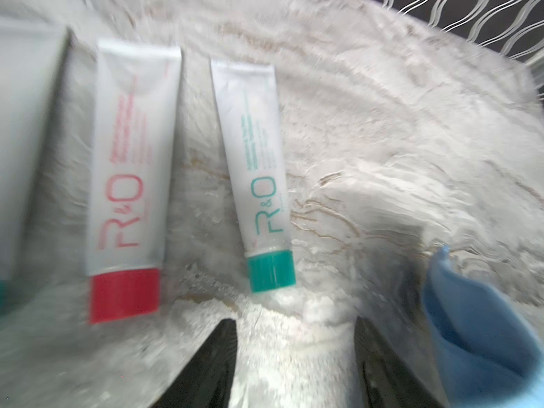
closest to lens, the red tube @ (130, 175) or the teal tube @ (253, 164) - the red tube
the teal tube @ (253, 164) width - 36 mm
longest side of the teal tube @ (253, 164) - 163 mm
